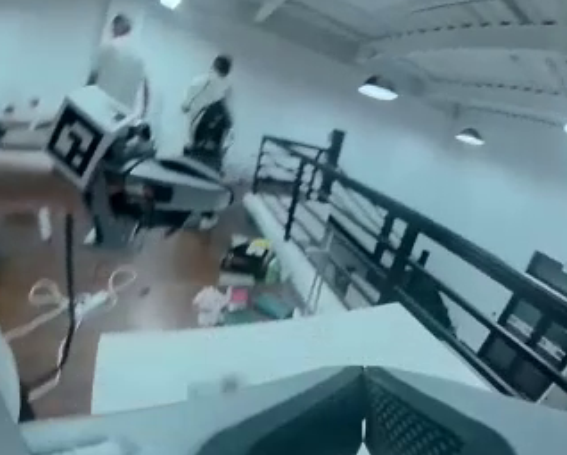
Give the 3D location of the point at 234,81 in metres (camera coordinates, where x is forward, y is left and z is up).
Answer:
(4.422, 0.925, 2.456)

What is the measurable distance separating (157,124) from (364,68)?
3.953 meters

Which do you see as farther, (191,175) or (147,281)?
(147,281)

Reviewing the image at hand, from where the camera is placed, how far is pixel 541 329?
4.031m

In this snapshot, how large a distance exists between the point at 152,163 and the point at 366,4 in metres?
3.143

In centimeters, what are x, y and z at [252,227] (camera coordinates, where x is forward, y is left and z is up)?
(329.7, 37.3, 0.0)

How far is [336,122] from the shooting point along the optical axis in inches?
203.23

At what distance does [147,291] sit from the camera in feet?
6.365

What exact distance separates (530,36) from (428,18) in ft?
4.371

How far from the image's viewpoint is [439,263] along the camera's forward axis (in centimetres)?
577.6

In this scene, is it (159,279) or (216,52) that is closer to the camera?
(159,279)

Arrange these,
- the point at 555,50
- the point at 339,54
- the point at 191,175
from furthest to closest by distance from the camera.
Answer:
the point at 339,54 > the point at 555,50 > the point at 191,175

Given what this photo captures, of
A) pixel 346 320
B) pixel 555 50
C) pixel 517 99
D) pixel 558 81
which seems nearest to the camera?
pixel 346 320

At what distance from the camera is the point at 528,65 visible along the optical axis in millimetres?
2290

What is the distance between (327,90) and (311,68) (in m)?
0.510

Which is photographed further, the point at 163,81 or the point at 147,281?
the point at 163,81

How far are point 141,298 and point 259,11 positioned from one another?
161.87 inches

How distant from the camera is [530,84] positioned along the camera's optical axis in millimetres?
2737

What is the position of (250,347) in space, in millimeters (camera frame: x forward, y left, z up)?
(584, 81, -262)

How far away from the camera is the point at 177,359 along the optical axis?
0.519 meters

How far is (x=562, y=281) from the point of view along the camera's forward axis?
11.675 feet

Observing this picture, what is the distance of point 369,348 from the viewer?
24.37 inches

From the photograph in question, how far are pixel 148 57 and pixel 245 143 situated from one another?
2107 mm
